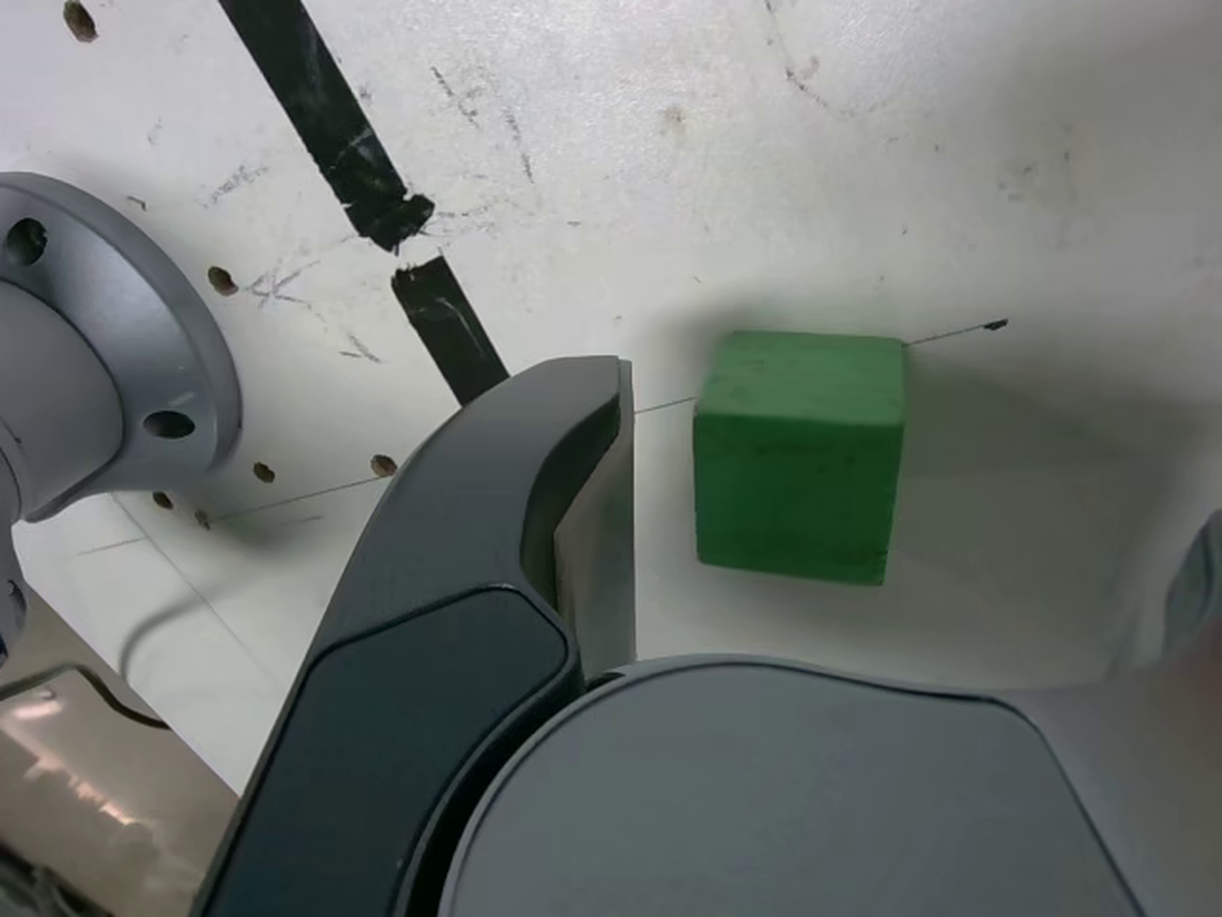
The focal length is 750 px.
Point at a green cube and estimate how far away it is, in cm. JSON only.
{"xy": [799, 411], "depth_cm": 13.3}
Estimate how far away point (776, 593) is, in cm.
21.2
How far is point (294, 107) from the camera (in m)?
0.17
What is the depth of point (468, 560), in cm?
7.8
